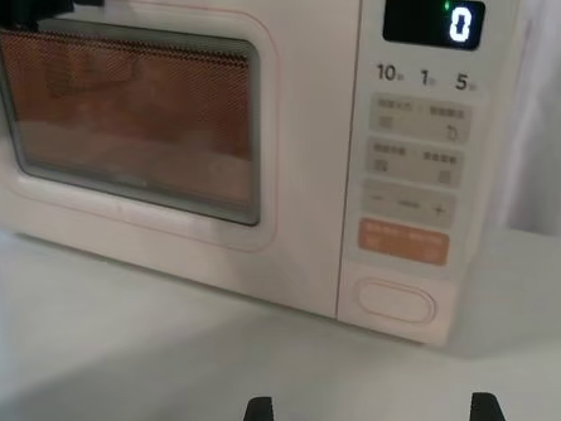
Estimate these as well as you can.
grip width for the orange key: 2.1 centimetres
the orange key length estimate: 5.9 centimetres
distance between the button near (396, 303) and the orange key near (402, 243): 4.6 centimetres
